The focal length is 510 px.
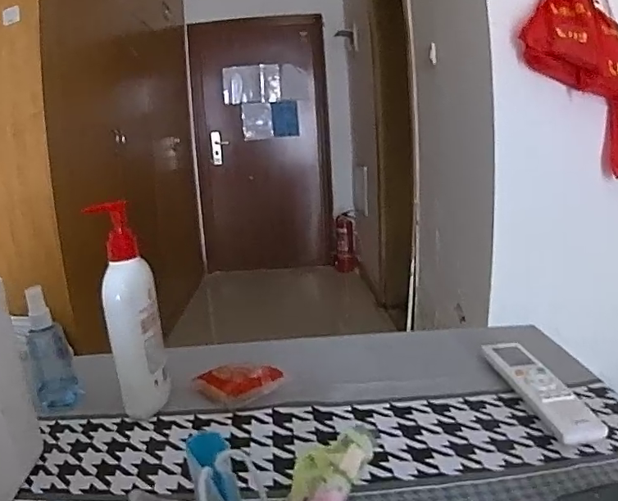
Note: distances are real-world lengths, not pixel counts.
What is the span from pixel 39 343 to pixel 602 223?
149.5cm

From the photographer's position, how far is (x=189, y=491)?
323 millimetres

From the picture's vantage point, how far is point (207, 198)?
390.2 cm

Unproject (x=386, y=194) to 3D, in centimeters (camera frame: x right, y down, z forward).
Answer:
(43.9, -32.9, 285.1)

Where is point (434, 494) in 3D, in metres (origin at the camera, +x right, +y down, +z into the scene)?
(0.090, 0.165, 0.310)

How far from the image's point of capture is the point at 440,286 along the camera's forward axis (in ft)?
6.21

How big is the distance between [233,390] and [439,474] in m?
0.20

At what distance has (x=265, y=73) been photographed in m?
3.75

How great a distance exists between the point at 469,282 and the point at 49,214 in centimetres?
132.6

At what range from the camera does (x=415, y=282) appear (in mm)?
2228

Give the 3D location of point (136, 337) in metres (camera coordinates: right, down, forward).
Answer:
(-0.150, 0.072, 0.415)

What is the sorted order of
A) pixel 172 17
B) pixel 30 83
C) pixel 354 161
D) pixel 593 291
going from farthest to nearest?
pixel 354 161 > pixel 172 17 > pixel 593 291 > pixel 30 83

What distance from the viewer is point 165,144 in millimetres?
2943

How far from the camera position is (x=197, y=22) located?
362.7 cm

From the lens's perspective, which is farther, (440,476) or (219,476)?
(440,476)

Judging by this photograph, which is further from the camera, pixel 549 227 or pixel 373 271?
pixel 373 271

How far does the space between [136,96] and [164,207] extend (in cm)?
71.9

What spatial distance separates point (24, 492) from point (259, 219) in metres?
3.68

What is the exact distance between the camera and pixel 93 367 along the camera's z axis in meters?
0.55

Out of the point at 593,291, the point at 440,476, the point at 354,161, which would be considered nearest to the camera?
the point at 440,476

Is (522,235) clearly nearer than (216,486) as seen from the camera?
No

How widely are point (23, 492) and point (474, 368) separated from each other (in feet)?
1.48

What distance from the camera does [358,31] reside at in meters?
3.19
